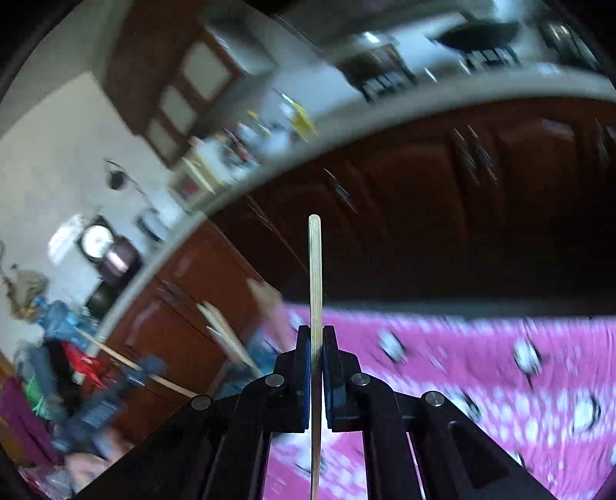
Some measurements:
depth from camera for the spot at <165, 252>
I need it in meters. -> 0.969 m
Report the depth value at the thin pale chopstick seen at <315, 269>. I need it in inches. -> 4.0 in
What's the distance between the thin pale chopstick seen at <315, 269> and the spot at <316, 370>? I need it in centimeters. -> 4.6 cm
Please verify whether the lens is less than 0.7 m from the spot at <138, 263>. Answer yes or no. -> no
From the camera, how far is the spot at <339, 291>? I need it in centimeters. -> 113.7 cm
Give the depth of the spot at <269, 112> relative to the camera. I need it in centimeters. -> 109.7 cm
